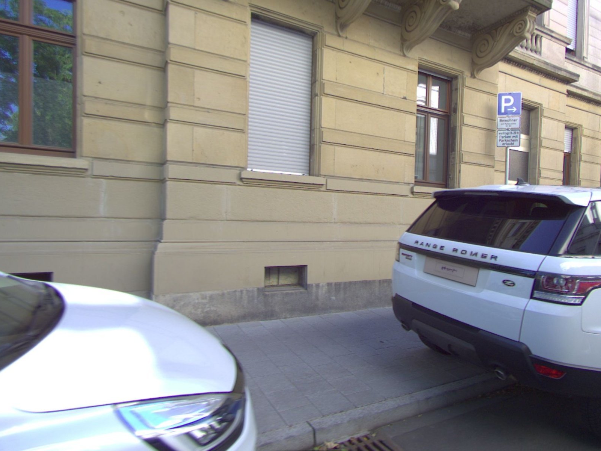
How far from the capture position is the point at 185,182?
184 inches

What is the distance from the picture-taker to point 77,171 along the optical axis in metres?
4.39

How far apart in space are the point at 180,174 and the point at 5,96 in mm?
2099

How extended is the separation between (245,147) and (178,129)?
0.95 metres

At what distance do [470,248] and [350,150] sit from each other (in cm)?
332

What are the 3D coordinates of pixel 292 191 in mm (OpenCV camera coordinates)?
(-106, -470, 5306)

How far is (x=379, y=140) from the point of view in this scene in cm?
593

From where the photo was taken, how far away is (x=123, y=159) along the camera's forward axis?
461 cm

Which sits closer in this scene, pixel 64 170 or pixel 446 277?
pixel 446 277

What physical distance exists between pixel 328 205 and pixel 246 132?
5.08ft

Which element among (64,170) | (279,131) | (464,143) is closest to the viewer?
(64,170)

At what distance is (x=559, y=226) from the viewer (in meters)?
2.35

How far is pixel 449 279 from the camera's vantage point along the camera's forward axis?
9.27 ft

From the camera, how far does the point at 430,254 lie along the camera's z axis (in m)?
3.06

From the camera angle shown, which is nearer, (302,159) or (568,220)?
(568,220)

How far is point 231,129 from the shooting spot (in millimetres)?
4903

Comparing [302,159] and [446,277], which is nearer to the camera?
[446,277]

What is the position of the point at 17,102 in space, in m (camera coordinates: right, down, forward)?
(-3.26, -1.36, 4.43)

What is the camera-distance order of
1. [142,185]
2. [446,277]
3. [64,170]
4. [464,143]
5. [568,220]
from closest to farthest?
[568,220]
[446,277]
[64,170]
[142,185]
[464,143]

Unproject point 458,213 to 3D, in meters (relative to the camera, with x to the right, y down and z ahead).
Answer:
(1.31, -0.10, 3.02)

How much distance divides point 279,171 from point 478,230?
118 inches

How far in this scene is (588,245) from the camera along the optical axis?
235 cm

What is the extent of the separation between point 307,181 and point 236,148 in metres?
1.13
